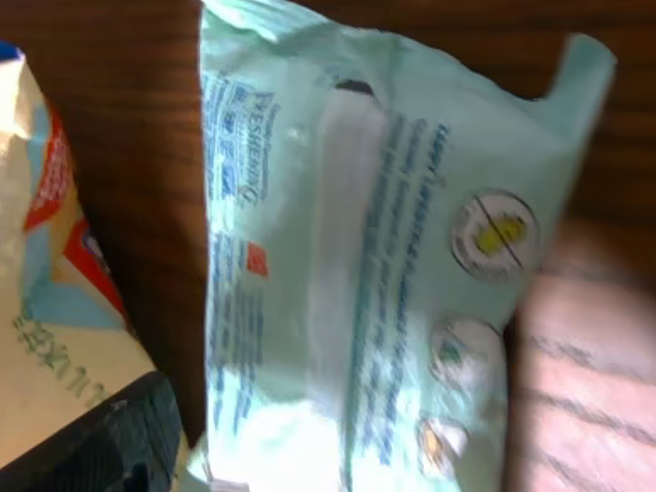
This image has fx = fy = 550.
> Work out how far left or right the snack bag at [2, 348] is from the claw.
Approximately 95 millimetres to the left.
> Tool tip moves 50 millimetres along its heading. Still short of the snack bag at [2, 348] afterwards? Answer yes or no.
no
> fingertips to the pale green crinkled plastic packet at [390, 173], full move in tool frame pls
Move the gripper 2 millimetres to the left, 40 millimetres up and 7 millimetres forward.
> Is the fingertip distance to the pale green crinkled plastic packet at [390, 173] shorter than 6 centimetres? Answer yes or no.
yes
